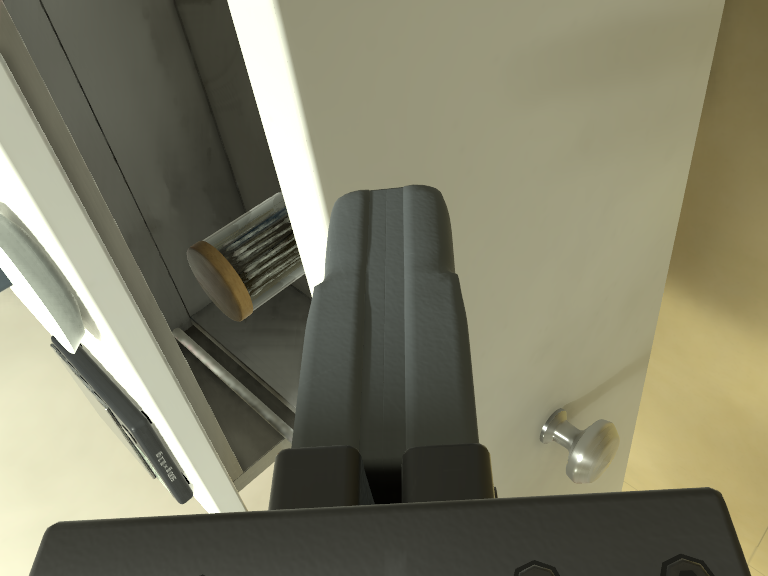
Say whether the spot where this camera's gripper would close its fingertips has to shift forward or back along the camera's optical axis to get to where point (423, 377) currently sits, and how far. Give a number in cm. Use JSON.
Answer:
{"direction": "back", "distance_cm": 3.7}

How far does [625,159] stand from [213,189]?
1.514ft

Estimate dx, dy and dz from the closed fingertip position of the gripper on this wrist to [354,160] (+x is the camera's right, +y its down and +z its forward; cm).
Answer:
(-0.9, -1.8, 3.9)

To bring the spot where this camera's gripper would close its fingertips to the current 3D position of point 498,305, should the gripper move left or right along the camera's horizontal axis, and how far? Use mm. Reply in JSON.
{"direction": "right", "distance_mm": 40}

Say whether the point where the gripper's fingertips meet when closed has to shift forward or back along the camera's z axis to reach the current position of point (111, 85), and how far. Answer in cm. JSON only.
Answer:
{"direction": "forward", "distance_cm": 41.7}

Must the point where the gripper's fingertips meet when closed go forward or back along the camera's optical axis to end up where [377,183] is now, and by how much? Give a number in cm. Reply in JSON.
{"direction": "forward", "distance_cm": 4.8}

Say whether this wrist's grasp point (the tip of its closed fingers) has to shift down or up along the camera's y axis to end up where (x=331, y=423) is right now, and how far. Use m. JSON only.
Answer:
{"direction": "down", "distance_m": 0.029}

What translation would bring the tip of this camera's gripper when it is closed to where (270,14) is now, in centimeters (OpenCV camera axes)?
(-2.4, -4.1, 0.6)

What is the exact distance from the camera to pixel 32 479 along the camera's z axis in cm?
102.3

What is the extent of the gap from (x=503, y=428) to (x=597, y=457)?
52 millimetres

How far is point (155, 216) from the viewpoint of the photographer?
2.058ft

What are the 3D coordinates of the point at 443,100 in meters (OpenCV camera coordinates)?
(0.015, -0.049, 0.182)

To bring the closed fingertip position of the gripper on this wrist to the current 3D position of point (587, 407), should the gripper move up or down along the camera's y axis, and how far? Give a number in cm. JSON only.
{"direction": "down", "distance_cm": 7.8}

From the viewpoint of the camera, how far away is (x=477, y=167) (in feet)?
0.678

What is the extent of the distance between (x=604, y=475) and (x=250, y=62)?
0.414 metres

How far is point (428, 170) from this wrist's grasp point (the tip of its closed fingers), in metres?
0.065

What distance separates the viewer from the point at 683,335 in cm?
121.4

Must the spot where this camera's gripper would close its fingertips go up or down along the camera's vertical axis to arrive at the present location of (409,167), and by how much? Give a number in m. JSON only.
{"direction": "up", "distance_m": 0.019}

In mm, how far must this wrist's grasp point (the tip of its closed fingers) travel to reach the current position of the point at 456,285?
29

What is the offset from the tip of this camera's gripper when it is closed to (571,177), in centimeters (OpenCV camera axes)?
(6.5, -2.7, 12.1)
